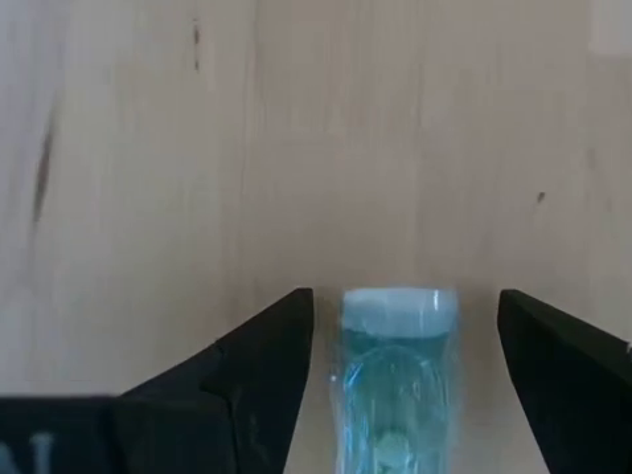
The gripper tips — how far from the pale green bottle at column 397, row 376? Approximately 1.8 centimetres.
